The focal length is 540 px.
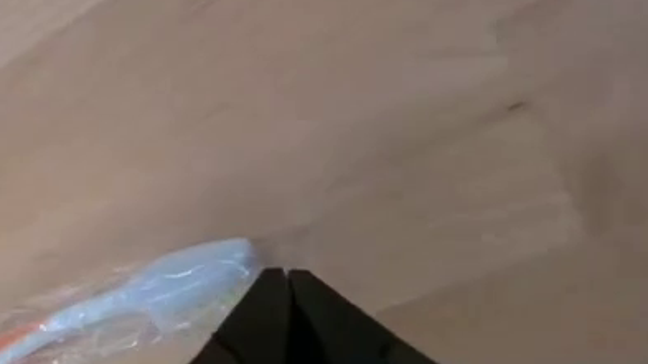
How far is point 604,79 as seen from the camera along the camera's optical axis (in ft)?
0.373

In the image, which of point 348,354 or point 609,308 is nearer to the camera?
point 348,354

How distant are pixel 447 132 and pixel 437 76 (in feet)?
0.039

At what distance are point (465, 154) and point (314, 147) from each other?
0.032m

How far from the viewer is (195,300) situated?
4.99 inches

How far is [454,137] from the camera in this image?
0.118 metres

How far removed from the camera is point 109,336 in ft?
0.429

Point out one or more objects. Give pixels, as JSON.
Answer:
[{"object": "clear wrapped orange brush", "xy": [46, 341]}]

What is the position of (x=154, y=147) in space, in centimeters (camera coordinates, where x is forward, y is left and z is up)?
(12.7, 4.1, 0.9)

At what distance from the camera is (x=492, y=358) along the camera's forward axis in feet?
0.389

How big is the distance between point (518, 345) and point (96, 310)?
3.90 inches

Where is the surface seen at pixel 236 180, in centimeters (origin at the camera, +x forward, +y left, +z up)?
(12.4, 2.1, 0.0)

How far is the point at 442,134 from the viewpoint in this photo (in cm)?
11.8

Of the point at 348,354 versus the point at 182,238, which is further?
the point at 182,238

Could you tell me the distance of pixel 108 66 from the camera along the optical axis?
12.7cm

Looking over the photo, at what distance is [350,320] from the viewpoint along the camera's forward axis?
0.081 m

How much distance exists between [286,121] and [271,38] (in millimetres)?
19
